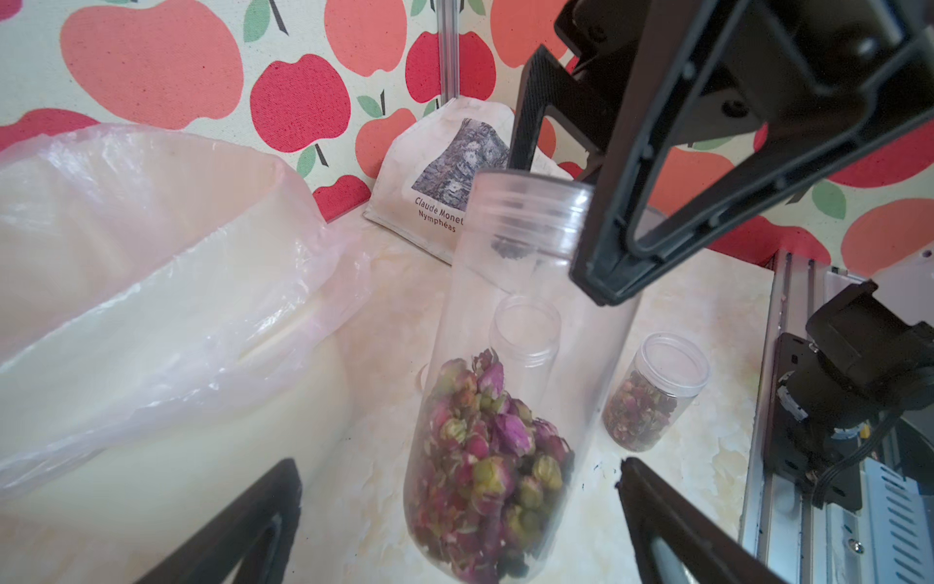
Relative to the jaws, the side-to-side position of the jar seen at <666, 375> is 17.2 centimeters to the right.
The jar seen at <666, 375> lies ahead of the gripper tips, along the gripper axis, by 14.8 centimeters.
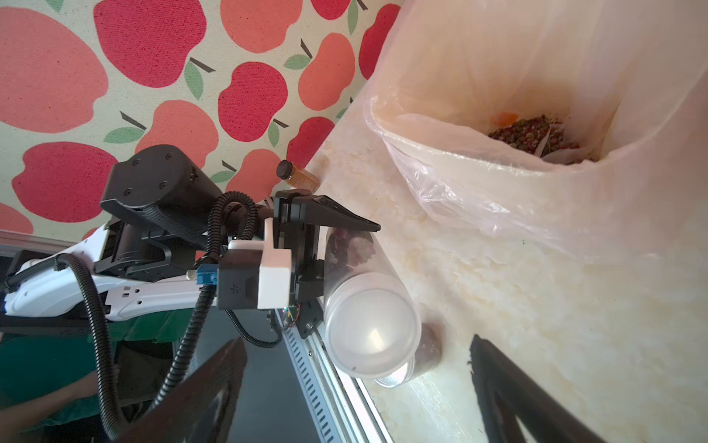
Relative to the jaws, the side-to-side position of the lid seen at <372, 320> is 0.8 centimeters to the right.
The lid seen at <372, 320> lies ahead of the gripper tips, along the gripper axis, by 3.3 centimeters.
